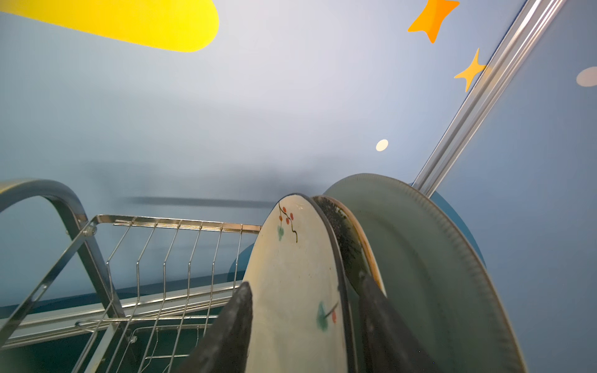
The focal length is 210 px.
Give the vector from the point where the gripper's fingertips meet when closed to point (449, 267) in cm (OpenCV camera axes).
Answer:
(7.4, -0.6, 0.8)

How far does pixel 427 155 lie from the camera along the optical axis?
463 mm

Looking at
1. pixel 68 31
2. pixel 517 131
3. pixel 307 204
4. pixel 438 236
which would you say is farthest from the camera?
pixel 517 131

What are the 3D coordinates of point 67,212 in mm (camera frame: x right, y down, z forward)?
(-213, 36, 191)

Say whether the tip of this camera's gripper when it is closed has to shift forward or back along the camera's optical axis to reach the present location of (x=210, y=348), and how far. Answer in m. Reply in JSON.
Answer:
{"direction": "back", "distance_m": 0.036}

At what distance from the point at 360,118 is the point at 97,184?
39.4 cm

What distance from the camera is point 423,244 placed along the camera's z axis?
0.118 meters

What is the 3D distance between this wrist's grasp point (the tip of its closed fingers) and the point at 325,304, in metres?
0.035

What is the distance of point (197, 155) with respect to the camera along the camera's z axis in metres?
0.299

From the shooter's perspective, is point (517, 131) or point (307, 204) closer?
point (307, 204)

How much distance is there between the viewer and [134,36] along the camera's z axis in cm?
20.8

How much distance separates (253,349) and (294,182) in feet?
0.789

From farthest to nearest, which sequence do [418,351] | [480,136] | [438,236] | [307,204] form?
[480,136] → [307,204] → [438,236] → [418,351]

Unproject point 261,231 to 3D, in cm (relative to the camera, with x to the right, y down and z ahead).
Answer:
(-4.4, 6.4, 23.6)

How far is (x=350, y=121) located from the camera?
0.347 metres

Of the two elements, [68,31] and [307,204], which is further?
[68,31]

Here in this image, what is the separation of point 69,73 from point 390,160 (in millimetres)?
482

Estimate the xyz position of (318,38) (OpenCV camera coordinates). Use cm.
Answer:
(2.3, -15.4, 26.1)

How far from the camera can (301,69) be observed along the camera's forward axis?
27.5 centimetres

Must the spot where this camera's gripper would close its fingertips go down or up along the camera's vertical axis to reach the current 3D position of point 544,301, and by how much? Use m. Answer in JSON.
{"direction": "down", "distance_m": 0.144}

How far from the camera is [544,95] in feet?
1.083

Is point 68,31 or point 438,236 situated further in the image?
point 68,31

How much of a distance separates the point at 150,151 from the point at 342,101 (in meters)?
0.278

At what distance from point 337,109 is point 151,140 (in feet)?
0.855

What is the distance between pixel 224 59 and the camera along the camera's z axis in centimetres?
24.3

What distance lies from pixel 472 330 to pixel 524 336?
1.462ft

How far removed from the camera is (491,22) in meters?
0.326
